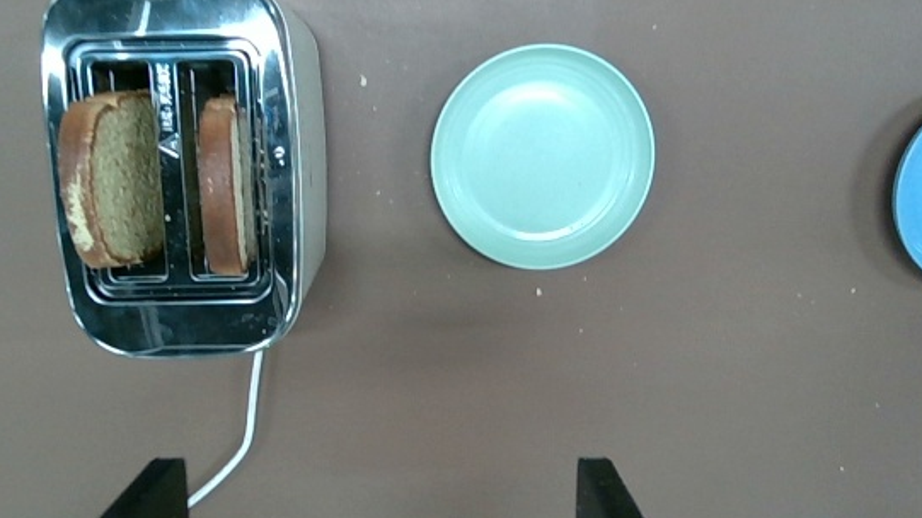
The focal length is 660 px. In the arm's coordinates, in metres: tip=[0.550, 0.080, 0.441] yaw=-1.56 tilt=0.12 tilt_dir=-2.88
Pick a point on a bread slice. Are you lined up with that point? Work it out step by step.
Bread slice: at (108, 159)
Where the gripper would land: (400, 190)
Gap right in the picture ≈ -0.166 m
Gap up in the picture ≈ 0.055 m
Picture right, in the arm's axes = (cos(yaw), sin(yaw)) = (cos(-1.56), sin(-1.56)) = (0.011, -1.000)
Picture up, in the arm's axes = (-sin(yaw), cos(yaw)) = (1.000, 0.011)
Move = gap right · picture right + gap up · picture up = -0.166 · (0.011, -1.000) + 0.055 · (1.000, 0.011) = (0.053, 0.167) m
Target = tip + move = (0.550, 0.080) + (0.053, 0.167) = (0.603, 0.247) m
Length of the move = √(0.053² + 0.167²) = 0.175 m
Lined up (within 0.02 m)? 0.175 ≥ 0.02, so no
